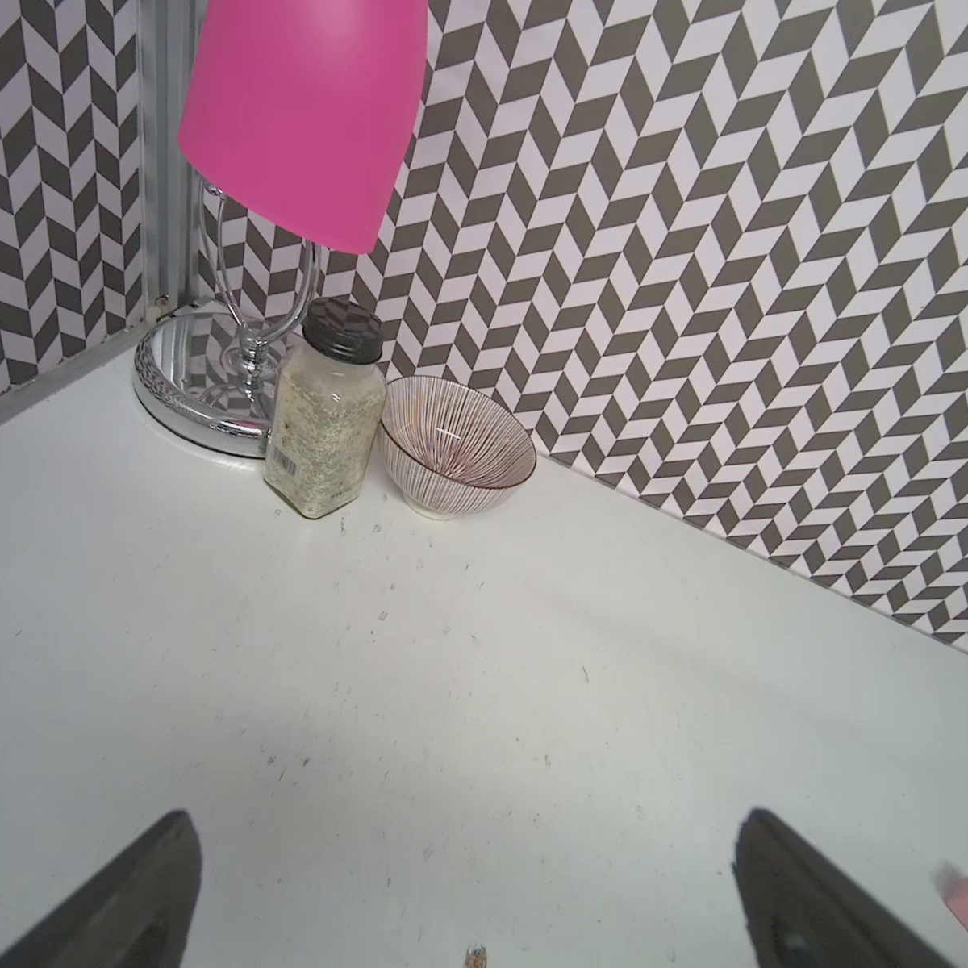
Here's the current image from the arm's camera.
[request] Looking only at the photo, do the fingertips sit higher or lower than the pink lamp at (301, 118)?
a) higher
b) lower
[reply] b)
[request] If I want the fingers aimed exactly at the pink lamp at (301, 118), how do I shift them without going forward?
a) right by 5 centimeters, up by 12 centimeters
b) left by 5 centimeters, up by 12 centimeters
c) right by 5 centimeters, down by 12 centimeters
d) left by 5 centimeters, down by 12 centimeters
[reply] b)
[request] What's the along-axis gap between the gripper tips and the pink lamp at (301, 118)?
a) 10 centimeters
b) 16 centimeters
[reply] b)
